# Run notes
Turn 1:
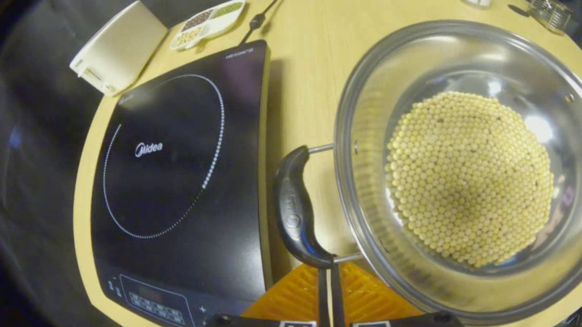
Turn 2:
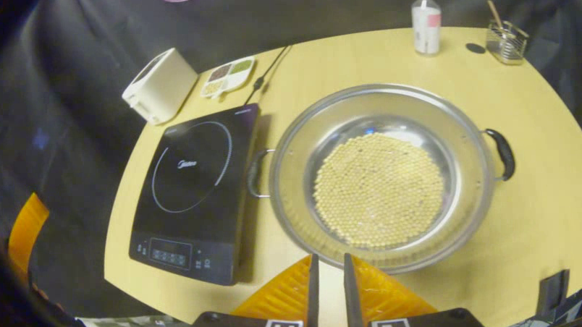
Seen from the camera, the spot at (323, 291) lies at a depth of 10.2 in.
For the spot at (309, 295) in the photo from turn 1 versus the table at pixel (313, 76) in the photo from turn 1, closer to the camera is the spot at (309, 295) in the photo from turn 1.
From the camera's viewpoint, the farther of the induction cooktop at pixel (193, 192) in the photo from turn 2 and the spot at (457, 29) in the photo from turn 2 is the spot at (457, 29) in the photo from turn 2.
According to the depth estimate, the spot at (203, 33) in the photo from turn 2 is 22.1 in from the camera.
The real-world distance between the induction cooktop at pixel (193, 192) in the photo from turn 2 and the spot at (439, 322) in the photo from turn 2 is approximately 14.8 in.
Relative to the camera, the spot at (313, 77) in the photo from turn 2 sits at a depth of 19.6 in.
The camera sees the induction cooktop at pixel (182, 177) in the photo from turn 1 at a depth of 7.4 in.
